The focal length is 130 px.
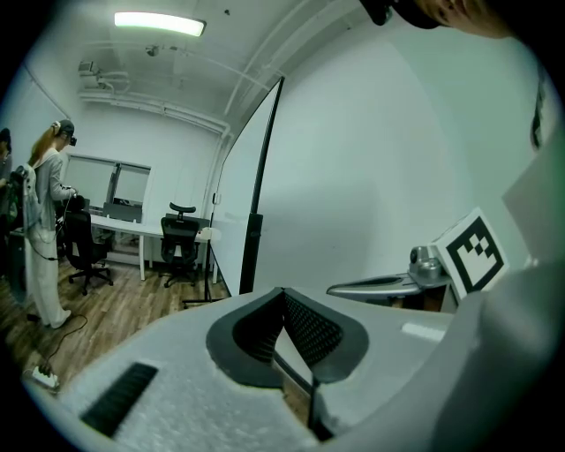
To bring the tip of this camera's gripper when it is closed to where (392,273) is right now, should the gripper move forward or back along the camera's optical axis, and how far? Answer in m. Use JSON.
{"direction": "forward", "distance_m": 0.320}

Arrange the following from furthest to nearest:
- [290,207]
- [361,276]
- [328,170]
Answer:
[290,207] → [328,170] → [361,276]

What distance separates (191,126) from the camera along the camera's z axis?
200.7cm

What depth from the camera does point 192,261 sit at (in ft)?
5.719

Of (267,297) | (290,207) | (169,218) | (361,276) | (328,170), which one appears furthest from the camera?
(169,218)

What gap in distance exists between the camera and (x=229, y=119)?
8.078 ft

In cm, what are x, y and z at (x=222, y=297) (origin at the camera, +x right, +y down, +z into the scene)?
(-84.5, 102.0, 162.1)

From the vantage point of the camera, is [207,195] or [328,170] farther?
[207,195]

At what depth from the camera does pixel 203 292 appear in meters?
1.638

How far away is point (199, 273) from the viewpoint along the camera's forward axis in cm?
214.0

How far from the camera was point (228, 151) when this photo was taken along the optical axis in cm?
257.8

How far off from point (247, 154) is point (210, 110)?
2871 mm

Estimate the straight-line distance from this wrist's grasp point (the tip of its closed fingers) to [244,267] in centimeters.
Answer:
27.9

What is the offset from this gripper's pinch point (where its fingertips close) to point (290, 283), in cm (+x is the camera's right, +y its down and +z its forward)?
(4.1, 35.8, 76.9)

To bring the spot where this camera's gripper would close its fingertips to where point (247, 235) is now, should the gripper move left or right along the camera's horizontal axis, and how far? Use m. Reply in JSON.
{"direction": "left", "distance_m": 0.103}

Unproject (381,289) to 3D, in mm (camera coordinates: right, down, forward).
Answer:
(99, 64, 107)

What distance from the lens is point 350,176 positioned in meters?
0.632

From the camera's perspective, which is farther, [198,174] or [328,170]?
[198,174]

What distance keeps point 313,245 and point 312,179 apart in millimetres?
436

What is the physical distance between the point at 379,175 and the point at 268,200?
3.138 feet

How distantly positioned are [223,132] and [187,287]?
116.12 inches

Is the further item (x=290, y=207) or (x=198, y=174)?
(x=198, y=174)

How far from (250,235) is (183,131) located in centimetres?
308.2

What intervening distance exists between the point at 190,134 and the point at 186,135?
0.075 meters

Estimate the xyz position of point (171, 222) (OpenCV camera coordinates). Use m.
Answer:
(-1.493, -0.024, 1.487)

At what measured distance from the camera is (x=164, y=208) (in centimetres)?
193.1

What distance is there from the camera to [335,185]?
70.7cm
